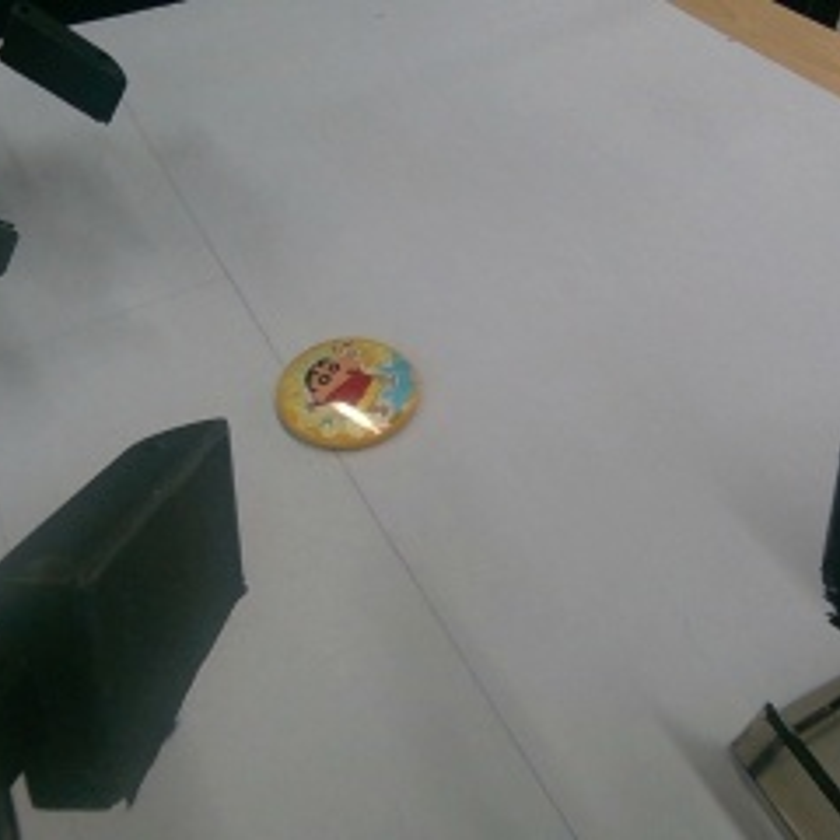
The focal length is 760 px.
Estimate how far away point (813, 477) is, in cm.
22.2
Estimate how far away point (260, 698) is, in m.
0.18
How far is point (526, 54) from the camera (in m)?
0.39
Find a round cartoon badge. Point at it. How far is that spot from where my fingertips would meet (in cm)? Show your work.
Where the fingertips would meet: pixel (524, 463), depth ≈ 11.2 cm
Round cartoon badge: pixel (348, 390), depth ≈ 23.6 cm
Ahead = object depth - fingertip depth = 23.6 - 11.2 = 12.4 cm
Right of the fingertips ≈ -4.5 cm
Down from the fingertips ≈ -1.5 cm
Straight-line distance = √(ahead² + right² + down²) = √(12.4² + (-4.5)² + (-1.5)²) = 13.3 cm
